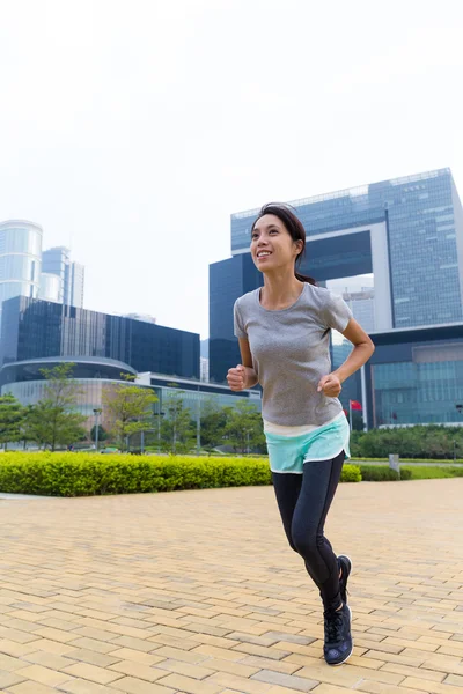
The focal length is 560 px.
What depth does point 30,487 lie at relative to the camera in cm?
1105

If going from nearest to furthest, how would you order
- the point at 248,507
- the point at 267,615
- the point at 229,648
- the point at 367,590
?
the point at 229,648 < the point at 267,615 < the point at 367,590 < the point at 248,507

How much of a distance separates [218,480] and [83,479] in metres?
4.34

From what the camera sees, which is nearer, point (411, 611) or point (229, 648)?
point (229, 648)

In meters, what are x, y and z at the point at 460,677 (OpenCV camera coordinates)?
(0.90, 1.31, 2.23)

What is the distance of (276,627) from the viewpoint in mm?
2908

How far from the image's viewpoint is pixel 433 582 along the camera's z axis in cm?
409

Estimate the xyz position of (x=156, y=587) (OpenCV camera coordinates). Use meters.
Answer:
(-0.51, 1.64, 3.86)

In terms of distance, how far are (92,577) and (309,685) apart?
2.43 m

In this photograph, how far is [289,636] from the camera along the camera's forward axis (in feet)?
9.04

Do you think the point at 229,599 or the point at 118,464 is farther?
the point at 118,464

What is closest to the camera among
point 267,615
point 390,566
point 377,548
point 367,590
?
point 267,615

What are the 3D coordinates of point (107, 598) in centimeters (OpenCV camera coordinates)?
(-77, 157, 351)

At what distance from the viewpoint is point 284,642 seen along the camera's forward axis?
2662 mm

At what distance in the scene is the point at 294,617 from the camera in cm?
312

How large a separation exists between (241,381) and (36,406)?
41625 mm

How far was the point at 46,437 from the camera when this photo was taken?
33938 millimetres

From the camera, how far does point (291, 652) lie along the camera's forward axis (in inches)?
98.7

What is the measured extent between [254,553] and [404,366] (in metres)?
67.3

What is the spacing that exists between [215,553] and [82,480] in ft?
20.1

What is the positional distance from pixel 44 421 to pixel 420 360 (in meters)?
49.3

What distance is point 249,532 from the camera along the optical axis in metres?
6.71

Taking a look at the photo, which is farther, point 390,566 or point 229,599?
point 390,566
